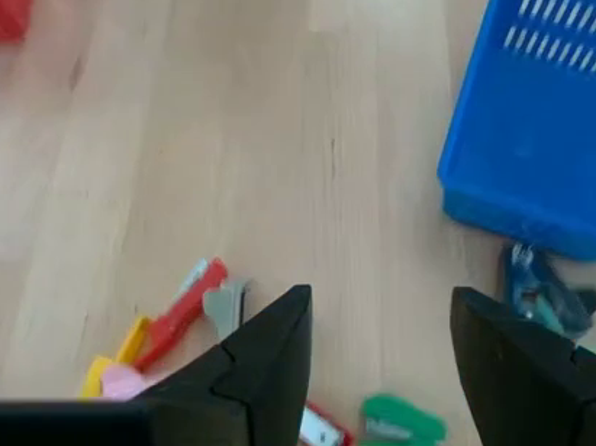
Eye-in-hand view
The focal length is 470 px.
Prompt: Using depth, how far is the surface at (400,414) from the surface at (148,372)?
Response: 123 millimetres

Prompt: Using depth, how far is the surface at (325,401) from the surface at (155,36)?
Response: 252 millimetres

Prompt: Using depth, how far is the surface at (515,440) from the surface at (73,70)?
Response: 325 millimetres

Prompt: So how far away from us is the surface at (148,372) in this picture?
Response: 236 millimetres

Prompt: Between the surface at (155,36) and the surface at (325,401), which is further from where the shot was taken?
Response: The surface at (155,36)

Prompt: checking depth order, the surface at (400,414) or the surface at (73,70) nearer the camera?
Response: The surface at (400,414)

